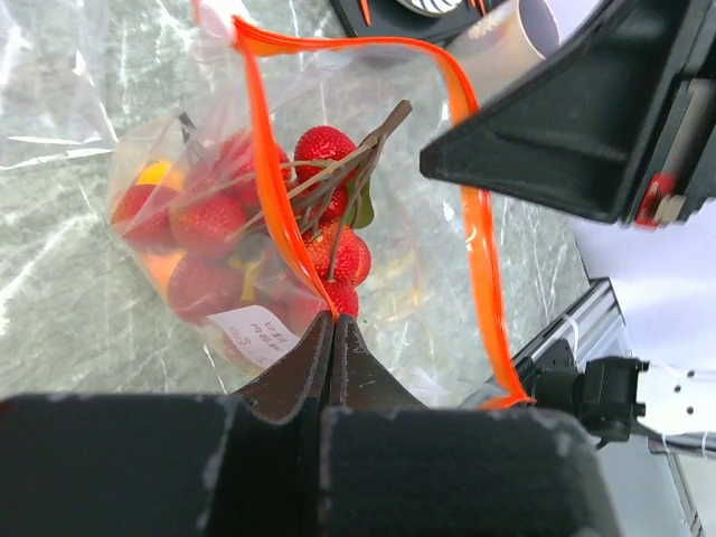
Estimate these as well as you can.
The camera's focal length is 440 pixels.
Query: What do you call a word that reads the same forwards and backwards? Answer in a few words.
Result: A palindrome
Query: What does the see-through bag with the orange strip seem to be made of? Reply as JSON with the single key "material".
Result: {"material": "plastic"}
Query: Please report the distance between the lens and the zipper near x=269, y=168. Answer in inches. No need to be exact. Spell it out.
Result: Five inches.
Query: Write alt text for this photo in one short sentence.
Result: A black gripper at the orange-edged opening of a clear bag of red, bumpy fruit.
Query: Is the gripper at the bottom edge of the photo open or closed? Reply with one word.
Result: Closed
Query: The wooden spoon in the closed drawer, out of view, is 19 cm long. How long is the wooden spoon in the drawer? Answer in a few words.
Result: 19 cm
